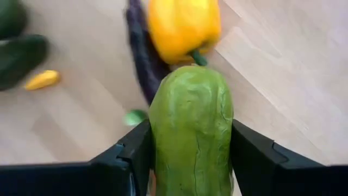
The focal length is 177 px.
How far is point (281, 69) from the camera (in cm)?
20.8
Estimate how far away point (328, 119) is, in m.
0.204
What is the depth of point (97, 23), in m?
0.246
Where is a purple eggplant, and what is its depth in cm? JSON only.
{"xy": [142, 57], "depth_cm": 19.3}
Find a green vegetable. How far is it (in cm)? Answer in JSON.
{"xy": [191, 130], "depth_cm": 8.1}
